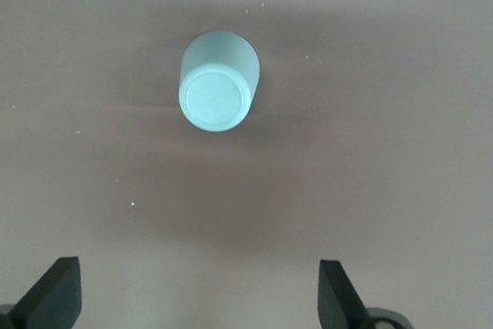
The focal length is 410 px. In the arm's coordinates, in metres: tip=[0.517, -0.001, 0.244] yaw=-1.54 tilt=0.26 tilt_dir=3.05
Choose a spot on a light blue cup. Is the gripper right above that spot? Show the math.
Light blue cup: pixel (220, 62)
Going straight down, the gripper lands at: (221, 120)
Offset right in the image ≈ -0.001 m
Offset up in the image ≈ 0.045 m
Image right, in the arm's axes = (cos(yaw), sin(yaw)) = (cos(-1.54), sin(-1.54)) = (0.031, -1.000)
Image up, in the arm's axes = (-sin(yaw), cos(yaw)) = (1.000, 0.031)
Move = offset right * image right + offset up * image up = -0.001 * (0.031, -1.000) + 0.045 * (1.000, 0.031) = (0.045, 0.002) m
New position = tip + move = (0.517, -0.001) + (0.045, 0.002) = (0.562, 0.001) m
Distance to move = sqrt(0.045^2 + 0.002^2) = 0.045 m
Lined up (within 0.02 m)? 0.045 >= 0.02, so no
